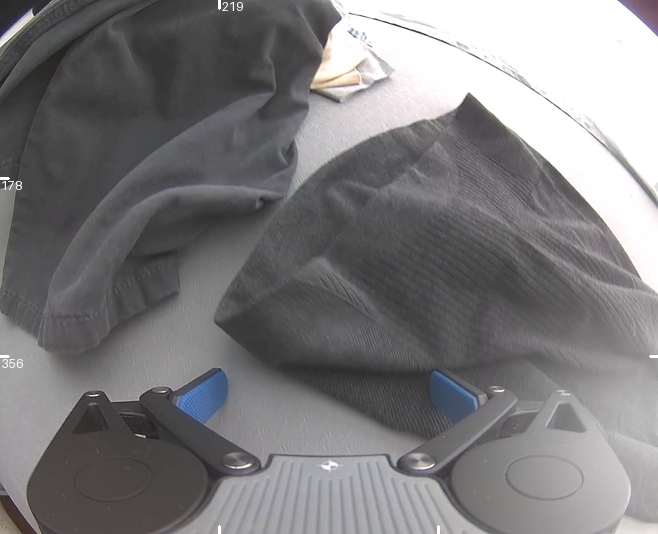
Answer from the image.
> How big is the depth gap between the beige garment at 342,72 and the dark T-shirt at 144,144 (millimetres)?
56 millimeters
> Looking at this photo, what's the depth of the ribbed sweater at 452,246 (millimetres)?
158 millimeters
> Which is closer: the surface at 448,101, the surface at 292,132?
the surface at 292,132
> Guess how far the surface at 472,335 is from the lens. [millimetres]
153 millimeters
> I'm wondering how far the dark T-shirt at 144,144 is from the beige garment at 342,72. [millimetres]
187 millimeters
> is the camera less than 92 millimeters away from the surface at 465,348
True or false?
false
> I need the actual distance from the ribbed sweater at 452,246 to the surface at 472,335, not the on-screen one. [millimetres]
49 millimeters
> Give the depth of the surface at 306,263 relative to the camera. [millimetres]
161 millimeters
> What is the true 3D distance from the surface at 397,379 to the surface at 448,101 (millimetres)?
278 millimeters
